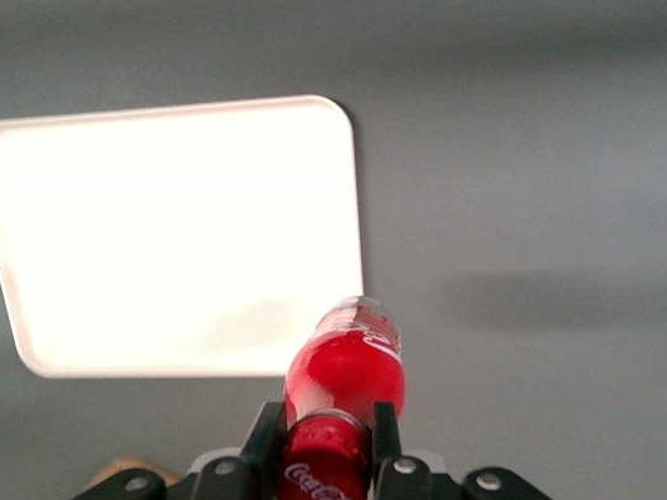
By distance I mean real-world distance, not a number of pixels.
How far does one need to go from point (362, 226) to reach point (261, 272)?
0.11m

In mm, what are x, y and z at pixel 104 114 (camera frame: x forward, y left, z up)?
(461, 214, 126)

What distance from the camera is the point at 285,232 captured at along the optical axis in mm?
463

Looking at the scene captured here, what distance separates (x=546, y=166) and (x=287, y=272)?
256 mm

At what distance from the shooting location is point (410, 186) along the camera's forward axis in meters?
0.44

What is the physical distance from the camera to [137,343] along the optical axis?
50.8cm

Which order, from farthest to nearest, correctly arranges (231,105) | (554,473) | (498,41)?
(554,473)
(231,105)
(498,41)

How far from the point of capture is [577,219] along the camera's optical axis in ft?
1.40

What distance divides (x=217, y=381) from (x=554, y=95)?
42.4 centimetres

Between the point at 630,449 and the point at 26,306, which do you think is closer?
the point at 630,449

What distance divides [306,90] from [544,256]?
0.866 feet

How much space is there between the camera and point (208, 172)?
460 mm

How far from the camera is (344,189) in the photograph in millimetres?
447

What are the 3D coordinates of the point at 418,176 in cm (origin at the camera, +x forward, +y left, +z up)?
(43.8, -7.7, 6.7)

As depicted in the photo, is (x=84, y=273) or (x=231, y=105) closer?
(x=231, y=105)

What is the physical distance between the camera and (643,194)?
41.6 cm

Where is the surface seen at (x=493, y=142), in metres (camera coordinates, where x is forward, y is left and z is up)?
(0.423, -0.141, 0.095)

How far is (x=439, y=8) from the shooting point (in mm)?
407

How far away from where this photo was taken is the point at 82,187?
478mm

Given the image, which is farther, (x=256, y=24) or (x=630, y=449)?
(x=630, y=449)

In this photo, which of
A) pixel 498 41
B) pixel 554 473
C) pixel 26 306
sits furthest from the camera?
pixel 26 306

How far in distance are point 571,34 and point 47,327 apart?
1.898 ft

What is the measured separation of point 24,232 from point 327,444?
486 millimetres
